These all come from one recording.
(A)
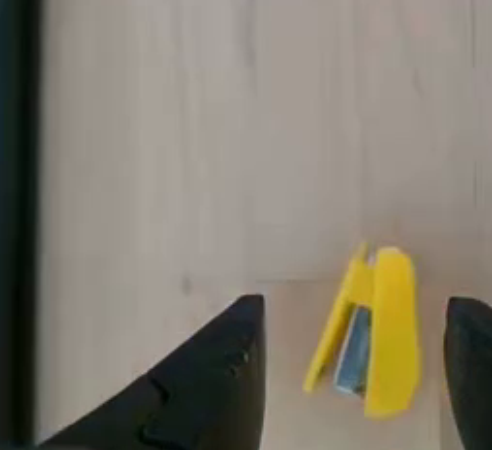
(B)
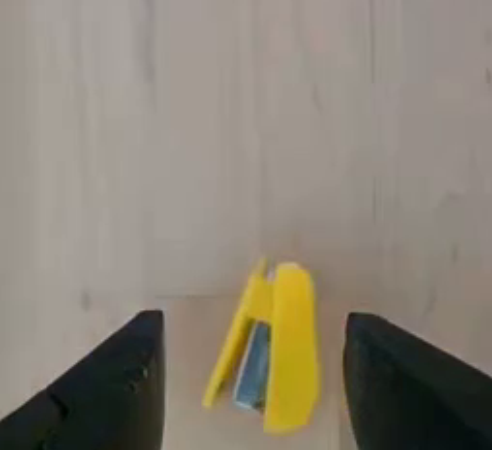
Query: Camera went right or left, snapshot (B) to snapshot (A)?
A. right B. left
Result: B
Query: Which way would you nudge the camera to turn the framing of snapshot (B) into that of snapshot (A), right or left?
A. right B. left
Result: B
